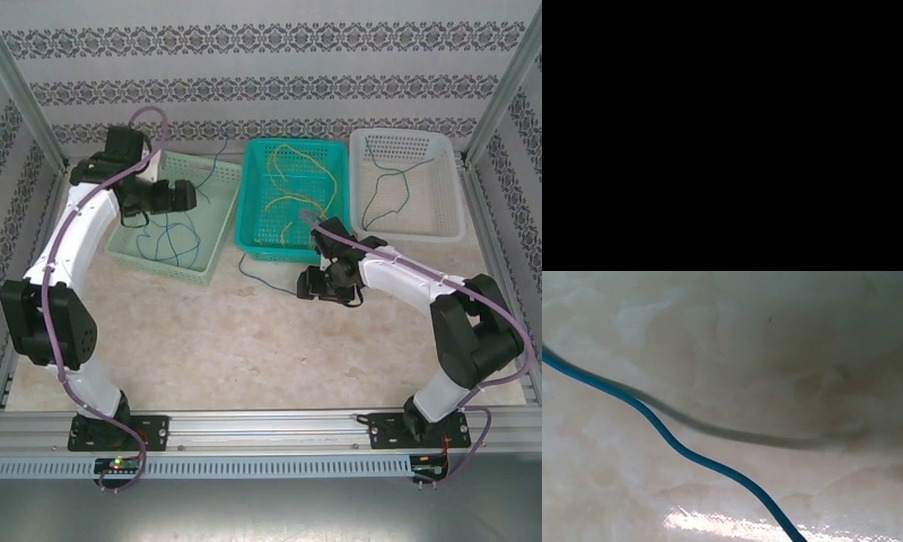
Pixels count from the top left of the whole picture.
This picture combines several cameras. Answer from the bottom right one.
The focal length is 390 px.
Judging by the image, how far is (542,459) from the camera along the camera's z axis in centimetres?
16.9

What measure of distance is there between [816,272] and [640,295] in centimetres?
6.0

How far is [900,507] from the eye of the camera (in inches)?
4.55

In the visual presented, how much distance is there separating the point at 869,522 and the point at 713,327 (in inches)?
3.20

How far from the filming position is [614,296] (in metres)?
0.141

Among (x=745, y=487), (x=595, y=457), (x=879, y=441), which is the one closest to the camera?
(x=879, y=441)

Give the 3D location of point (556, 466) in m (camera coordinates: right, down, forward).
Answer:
(-0.068, 0.025, 0.167)

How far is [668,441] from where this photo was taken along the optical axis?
0.472 feet

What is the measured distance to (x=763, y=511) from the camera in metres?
0.134

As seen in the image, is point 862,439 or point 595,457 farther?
point 595,457

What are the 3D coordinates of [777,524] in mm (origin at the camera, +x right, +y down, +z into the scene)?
(19, 42, 133)

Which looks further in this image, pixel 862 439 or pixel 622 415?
pixel 622 415

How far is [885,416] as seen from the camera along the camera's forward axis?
11.3 cm

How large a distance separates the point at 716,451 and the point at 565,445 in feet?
0.216

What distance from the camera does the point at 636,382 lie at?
14.5 cm

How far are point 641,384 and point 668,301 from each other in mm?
31

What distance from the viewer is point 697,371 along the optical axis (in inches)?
5.29
